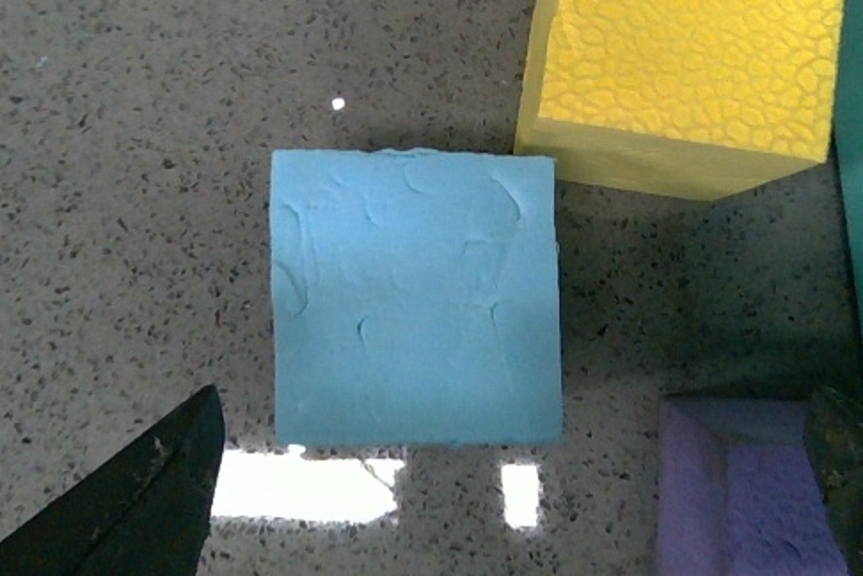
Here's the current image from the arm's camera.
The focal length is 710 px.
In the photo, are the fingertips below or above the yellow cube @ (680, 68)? The fingertips appear below the yellow cube @ (680, 68) in the photo.
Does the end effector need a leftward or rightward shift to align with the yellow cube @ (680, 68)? Right, judging by the image.
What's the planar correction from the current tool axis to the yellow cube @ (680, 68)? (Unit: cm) You'd move 4 cm right and 3 cm up.
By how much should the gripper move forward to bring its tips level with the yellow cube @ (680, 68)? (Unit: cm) About 6 cm, forward only.
